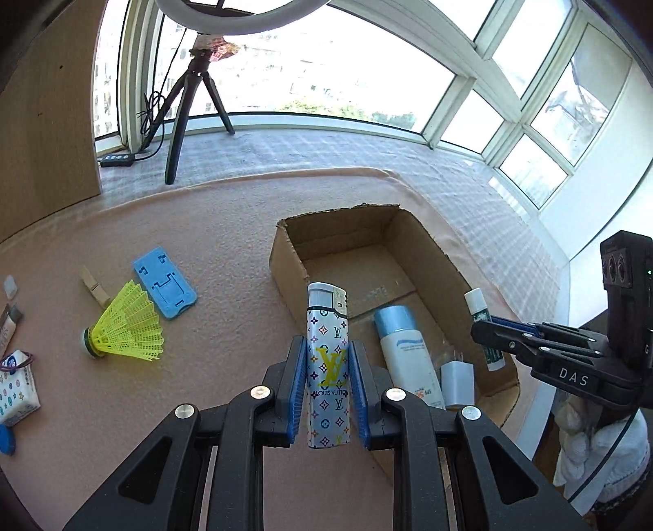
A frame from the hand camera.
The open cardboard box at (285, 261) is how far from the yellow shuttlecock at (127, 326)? approximately 134 millimeters
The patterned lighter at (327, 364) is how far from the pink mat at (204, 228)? approximately 219 millimeters
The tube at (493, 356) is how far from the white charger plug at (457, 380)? approximately 59 millimeters
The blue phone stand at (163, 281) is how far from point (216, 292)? approximately 54 millimeters
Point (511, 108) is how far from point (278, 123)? approximately 1124 millimeters
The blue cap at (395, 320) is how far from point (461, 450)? approximately 173 millimeters
